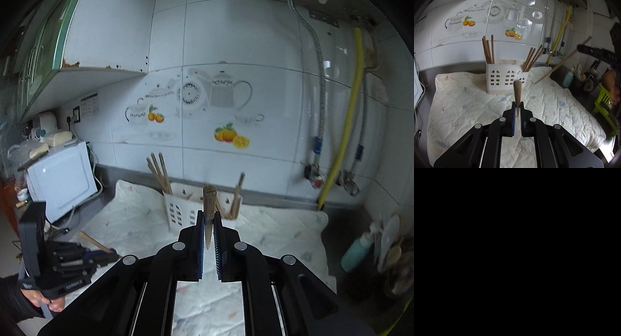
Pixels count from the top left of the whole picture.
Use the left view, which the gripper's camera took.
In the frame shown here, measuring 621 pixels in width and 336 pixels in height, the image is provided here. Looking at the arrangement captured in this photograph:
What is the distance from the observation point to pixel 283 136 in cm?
37.8

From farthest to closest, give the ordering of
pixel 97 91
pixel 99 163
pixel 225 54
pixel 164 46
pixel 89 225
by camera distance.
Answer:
pixel 99 163, pixel 97 91, pixel 89 225, pixel 164 46, pixel 225 54

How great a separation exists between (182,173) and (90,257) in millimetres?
390

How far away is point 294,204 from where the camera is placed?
415mm

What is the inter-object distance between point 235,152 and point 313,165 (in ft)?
0.730

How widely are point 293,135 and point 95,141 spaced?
79.0 centimetres

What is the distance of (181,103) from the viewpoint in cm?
42.5

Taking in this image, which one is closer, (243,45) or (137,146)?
(243,45)

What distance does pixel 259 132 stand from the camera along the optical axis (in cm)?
39.5

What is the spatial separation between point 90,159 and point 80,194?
192 millimetres

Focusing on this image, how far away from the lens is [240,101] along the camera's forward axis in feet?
1.236

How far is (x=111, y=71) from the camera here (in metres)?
0.292

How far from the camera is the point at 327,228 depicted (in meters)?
0.398

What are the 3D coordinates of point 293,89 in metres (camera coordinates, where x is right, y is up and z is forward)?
(0.221, 0.220, 0.317)

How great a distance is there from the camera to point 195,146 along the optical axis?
0.467 m

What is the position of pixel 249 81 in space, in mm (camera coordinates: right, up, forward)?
(109, 240, 347)

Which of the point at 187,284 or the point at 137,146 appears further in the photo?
the point at 137,146
